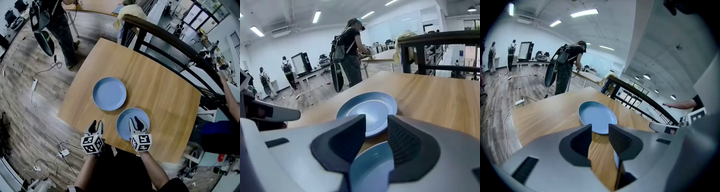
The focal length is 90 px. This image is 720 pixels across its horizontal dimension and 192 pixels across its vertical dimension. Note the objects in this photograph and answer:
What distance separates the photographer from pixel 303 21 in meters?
3.633

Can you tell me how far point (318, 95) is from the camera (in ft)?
9.032

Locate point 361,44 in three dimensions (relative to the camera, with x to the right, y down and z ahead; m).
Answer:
(-0.006, -0.697, 1.111)

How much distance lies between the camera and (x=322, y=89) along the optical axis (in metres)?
3.096

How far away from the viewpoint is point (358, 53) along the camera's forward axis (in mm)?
1224

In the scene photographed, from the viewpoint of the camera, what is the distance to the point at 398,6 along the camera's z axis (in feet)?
9.876

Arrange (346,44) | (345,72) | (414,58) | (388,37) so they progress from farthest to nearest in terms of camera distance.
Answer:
(388,37) → (345,72) → (346,44) → (414,58)

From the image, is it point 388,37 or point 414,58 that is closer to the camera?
point 414,58

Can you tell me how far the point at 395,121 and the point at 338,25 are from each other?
656.2 cm

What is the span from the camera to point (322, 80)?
3.939 metres

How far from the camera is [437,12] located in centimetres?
199.3

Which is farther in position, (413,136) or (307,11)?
(307,11)

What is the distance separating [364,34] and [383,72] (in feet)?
19.705

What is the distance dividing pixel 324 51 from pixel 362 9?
374.6cm

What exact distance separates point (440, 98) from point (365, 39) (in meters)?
6.415

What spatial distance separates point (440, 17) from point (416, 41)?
4666 mm

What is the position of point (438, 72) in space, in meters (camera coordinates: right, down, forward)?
(1.752, -0.424, 1.511)

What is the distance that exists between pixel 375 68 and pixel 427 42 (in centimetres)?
321.3

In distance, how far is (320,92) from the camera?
2.925 metres

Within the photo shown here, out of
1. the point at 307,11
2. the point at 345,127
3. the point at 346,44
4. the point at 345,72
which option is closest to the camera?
the point at 345,127

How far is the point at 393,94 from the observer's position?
43.8 centimetres

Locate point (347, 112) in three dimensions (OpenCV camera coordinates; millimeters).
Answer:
(-59, 75, 425)

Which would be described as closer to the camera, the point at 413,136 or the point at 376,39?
the point at 413,136
